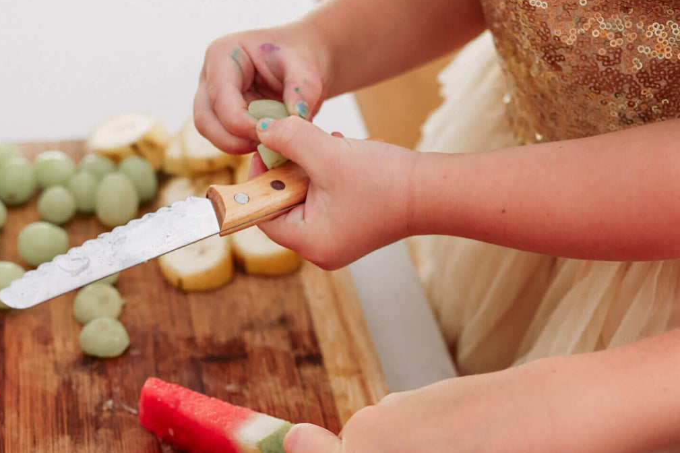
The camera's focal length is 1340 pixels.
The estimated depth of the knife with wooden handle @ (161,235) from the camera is 57.4 centimetres.
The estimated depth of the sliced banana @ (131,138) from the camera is 75.1 centimetres.
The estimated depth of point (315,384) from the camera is 65.7 centimetres.
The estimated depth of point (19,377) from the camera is 64.9 centimetres.
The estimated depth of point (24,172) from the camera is 73.1 centimetres.
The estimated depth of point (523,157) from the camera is 56.3 centimetres.
